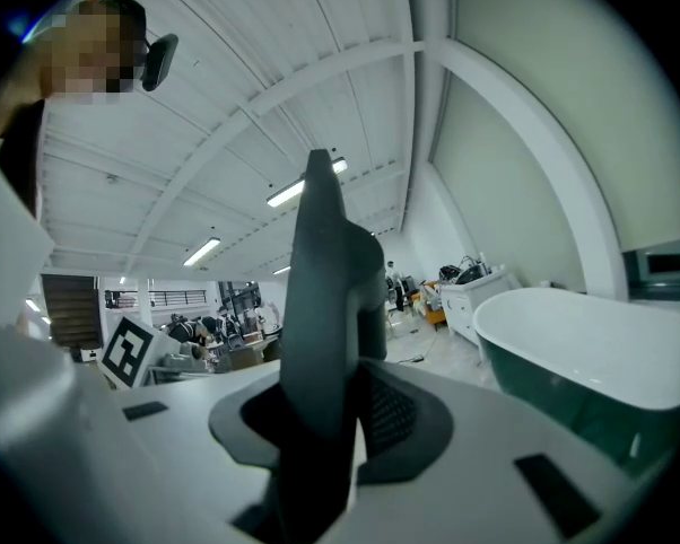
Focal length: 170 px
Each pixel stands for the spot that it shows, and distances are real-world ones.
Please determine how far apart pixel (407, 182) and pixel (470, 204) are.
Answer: 1.51 m
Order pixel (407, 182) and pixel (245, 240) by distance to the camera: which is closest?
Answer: pixel (407, 182)
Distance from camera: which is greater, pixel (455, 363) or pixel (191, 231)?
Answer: pixel (191, 231)
